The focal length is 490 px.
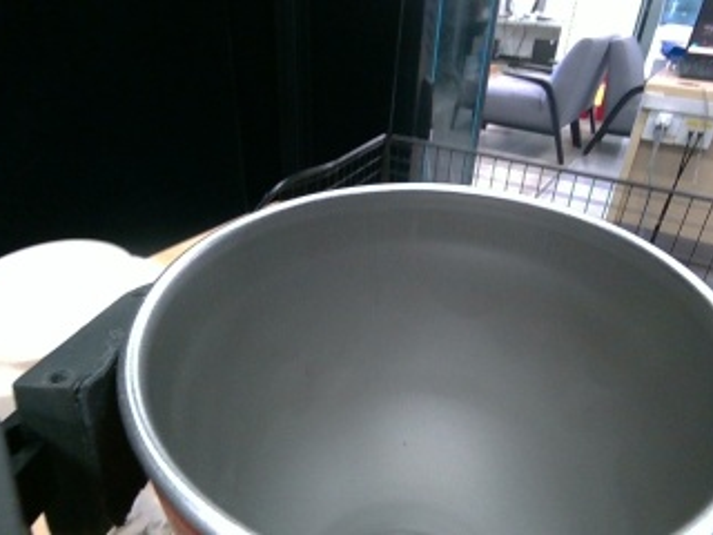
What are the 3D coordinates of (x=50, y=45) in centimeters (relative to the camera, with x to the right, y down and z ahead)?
(-61.6, -44.6, 98.5)

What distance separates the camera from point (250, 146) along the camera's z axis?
1504 mm

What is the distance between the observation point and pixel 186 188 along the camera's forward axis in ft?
4.442

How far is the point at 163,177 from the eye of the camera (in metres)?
1.286

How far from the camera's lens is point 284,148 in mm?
1597

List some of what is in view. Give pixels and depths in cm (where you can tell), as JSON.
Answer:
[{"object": "white dome", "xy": [23, 302], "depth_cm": 16.0}, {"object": "cup", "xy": [435, 368]}]

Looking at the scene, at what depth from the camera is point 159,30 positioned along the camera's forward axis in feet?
3.822

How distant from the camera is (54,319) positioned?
15.3 centimetres

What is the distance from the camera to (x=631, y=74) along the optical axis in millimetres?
3041

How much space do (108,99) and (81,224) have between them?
29.3cm

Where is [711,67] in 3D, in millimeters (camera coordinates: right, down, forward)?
(1083, -608, 1432)

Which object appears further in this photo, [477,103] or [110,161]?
[477,103]

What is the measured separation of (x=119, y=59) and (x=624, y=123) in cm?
323.3

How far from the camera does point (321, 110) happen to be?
1539 mm

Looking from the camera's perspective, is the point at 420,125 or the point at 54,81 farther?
the point at 420,125

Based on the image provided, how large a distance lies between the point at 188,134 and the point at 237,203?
0.280 meters

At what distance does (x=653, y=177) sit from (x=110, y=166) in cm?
146.8

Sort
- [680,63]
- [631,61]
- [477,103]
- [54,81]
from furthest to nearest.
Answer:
[631,61], [477,103], [680,63], [54,81]
